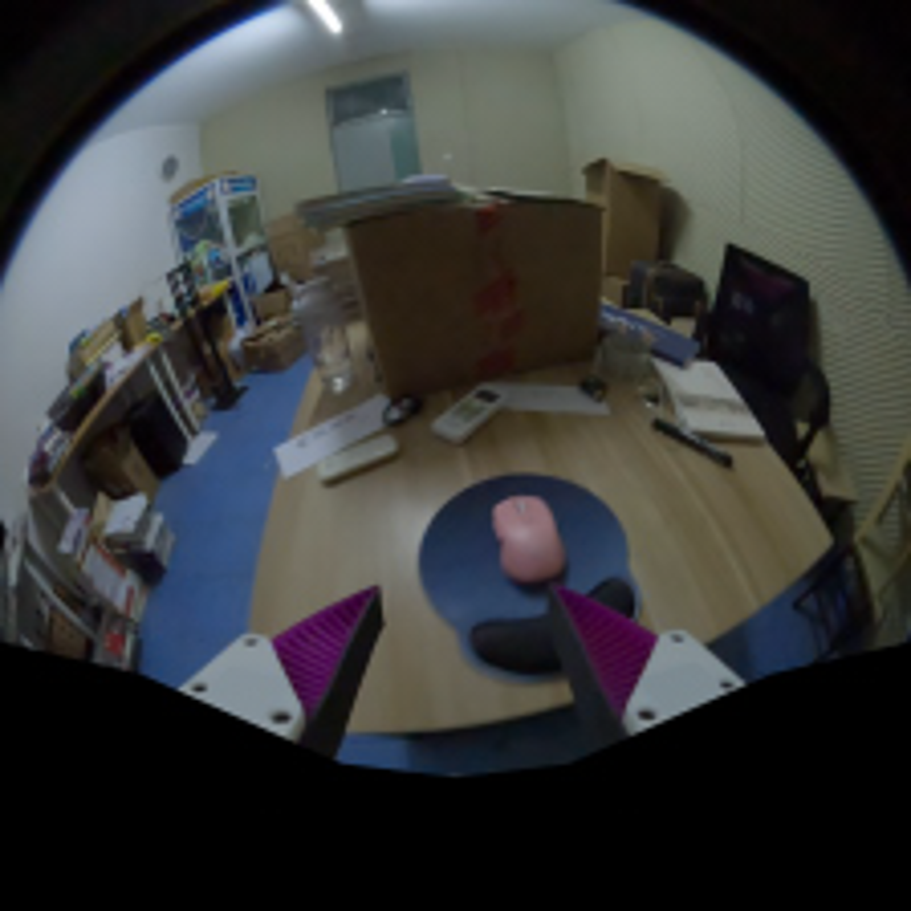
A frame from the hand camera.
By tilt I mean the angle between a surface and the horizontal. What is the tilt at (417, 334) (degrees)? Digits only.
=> 89
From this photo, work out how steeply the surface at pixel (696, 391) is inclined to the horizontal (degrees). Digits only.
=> 1
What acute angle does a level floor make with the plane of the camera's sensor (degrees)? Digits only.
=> 47
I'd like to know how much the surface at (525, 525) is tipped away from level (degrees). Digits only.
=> 13
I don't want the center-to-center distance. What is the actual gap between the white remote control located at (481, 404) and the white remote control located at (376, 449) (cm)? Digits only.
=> 5
